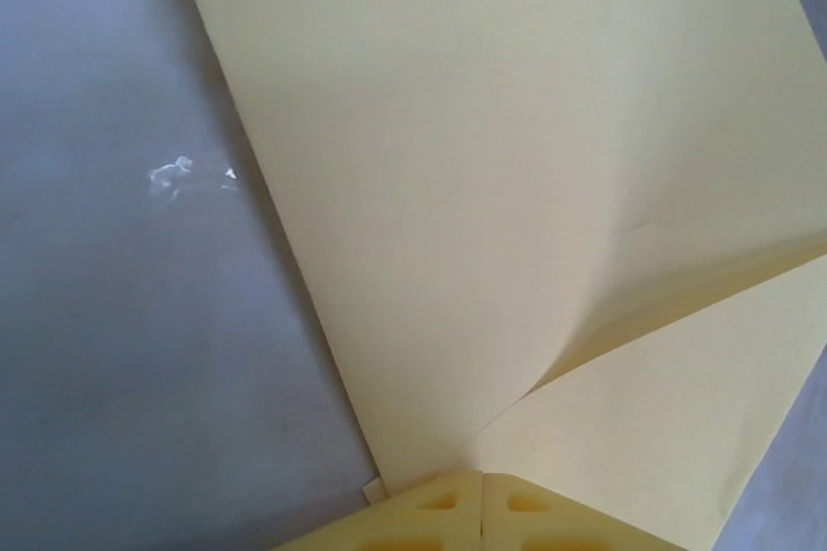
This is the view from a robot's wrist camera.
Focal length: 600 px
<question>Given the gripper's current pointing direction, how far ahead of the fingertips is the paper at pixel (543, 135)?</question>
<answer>The approach depth from the fingertips to the paper at pixel (543, 135) is about 26 millimeters.</answer>
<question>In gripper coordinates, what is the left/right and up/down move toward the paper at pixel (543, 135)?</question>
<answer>The alignment correction needed for the paper at pixel (543, 135) in the tool frame is 9 millimeters to the right and 52 millimeters up.</answer>
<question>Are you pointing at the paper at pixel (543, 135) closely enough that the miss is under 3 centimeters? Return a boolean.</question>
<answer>false</answer>
